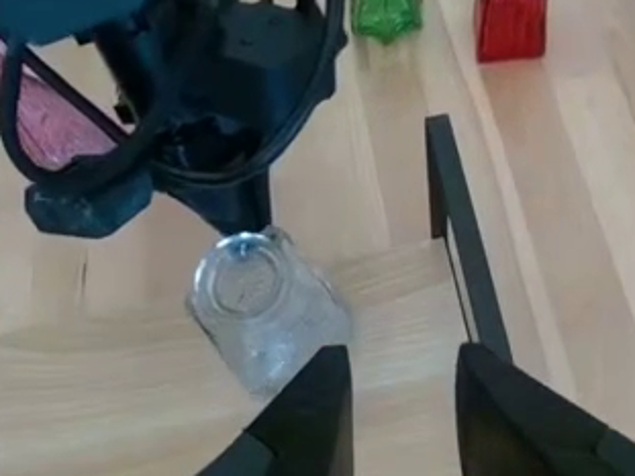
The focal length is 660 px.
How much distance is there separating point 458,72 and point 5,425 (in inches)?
16.41

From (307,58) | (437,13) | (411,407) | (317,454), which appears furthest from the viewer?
(437,13)

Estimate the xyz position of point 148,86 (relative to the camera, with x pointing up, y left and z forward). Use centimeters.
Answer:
(6.5, 7.4, 29.2)

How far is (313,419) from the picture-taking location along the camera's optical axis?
7.7 centimetres

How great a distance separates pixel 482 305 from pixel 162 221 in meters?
0.32

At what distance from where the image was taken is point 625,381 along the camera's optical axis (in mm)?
406

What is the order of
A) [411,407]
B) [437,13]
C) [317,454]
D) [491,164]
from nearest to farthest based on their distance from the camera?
[317,454]
[411,407]
[491,164]
[437,13]

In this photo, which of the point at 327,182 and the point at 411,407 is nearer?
the point at 411,407

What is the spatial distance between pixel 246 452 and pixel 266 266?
28.4cm

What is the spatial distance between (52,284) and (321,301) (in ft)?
0.82

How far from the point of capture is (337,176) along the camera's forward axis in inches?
20.06

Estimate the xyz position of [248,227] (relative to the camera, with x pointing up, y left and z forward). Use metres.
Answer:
(0.005, 0.036, 0.351)

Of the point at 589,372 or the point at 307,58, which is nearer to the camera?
the point at 307,58

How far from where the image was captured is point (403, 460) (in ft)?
1.22

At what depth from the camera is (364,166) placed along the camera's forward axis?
1.668ft

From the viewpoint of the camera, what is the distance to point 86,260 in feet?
1.72

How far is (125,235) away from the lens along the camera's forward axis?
52.5cm

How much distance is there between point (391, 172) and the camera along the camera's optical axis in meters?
0.50

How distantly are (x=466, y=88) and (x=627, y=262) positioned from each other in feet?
0.59

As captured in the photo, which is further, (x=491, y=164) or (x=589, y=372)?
(x=491, y=164)

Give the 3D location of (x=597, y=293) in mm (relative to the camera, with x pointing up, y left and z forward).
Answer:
(-36, -185, 432)

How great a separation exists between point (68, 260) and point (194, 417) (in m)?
0.19

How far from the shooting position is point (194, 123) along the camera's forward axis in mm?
296
